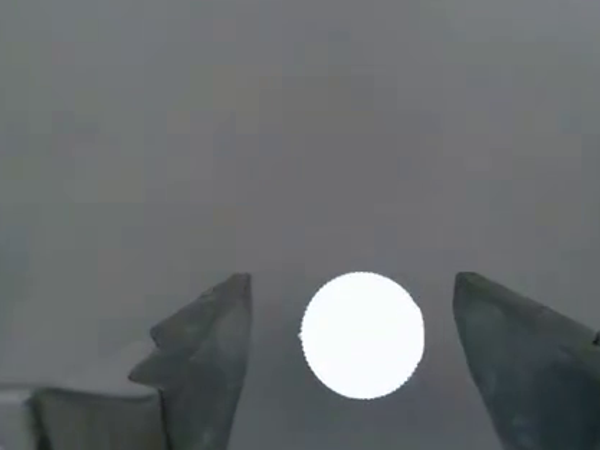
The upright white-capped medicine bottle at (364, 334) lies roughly 0.7 in from the fingertips.
